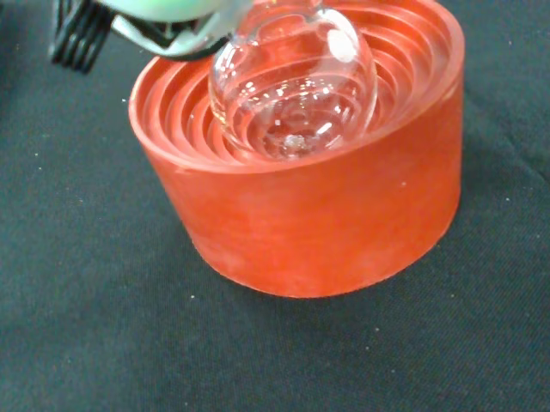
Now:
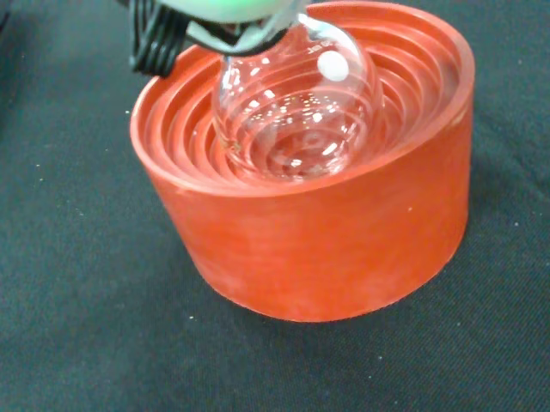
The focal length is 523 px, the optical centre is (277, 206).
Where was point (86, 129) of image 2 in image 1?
[83, 118]
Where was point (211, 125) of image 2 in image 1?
[208, 108]
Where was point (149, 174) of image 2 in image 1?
[149, 156]
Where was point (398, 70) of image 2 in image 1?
[391, 51]
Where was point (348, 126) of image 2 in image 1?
[342, 106]
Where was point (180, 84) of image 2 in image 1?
[178, 67]
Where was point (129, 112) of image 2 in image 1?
[126, 99]
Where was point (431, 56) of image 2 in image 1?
[422, 35]
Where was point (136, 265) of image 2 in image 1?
[137, 248]
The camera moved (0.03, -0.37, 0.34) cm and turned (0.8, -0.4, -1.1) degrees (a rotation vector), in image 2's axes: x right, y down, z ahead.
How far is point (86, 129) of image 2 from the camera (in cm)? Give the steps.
Match in image 1: (83, 118)
Lens distortion: small
Corrected for the turn = (83, 118) rotated by (-0.8, 0.4, 1.1) degrees = (89, 122)
Shift in y = 122 - 129 = -7 px, too small to triangulate
Estimated depth ≈ 25.4 cm
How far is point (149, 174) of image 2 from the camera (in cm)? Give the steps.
Match in image 1: (149, 156)
Lens distortion: small
Corrected for the turn = (149, 156) rotated by (-0.8, 0.4, 1.1) degrees = (154, 161)
Shift in y = 161 - 174 = -13 px
Pixels from centre = 161 - 206 = -45 px
Depth = (focal length * move down - pixels from centre * move ahead) / shift = (523 * (-0.37) - (-45) * 0.34) / (-13) = (-193.51 - (-15.3)) / (-13) = -178.21 / (-13) = 13.7 cm
